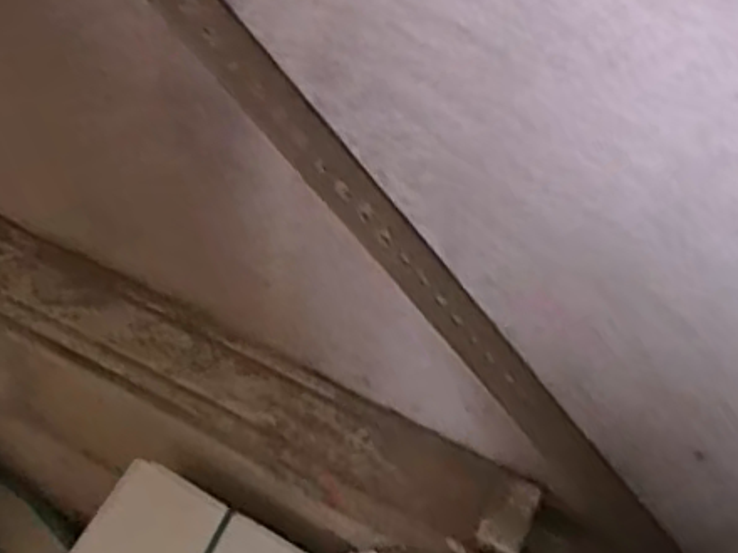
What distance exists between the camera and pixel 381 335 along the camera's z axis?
0.680 m

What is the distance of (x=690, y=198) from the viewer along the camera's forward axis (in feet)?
1.483

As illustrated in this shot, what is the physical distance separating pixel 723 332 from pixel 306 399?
12.62 inches

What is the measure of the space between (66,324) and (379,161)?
34.3 centimetres

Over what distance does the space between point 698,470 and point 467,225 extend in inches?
8.16

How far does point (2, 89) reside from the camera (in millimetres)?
667

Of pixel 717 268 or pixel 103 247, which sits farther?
pixel 103 247

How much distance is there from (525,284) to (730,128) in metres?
0.165

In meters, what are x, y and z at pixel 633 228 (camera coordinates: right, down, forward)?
(0.127, -0.024, 0.482)

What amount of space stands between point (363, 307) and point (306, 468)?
0.133 m

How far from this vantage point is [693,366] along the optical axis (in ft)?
1.789

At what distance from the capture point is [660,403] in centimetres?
58.1

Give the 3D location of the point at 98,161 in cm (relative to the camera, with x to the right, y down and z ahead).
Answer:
(-19.6, -8.3, 67.8)

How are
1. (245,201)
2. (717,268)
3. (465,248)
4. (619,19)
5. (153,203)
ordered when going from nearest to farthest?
(619,19) → (717,268) → (465,248) → (245,201) → (153,203)

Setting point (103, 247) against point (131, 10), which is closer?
point (131, 10)

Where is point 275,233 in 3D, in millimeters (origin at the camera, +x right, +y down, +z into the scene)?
(-61, -28, 628)

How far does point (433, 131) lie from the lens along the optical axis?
1.610 feet

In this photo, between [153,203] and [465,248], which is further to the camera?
[153,203]

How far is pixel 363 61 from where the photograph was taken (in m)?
0.475

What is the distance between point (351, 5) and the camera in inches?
17.57

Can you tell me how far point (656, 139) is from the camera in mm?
431

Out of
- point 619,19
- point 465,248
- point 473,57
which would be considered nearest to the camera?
point 619,19

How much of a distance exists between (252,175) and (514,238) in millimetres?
168
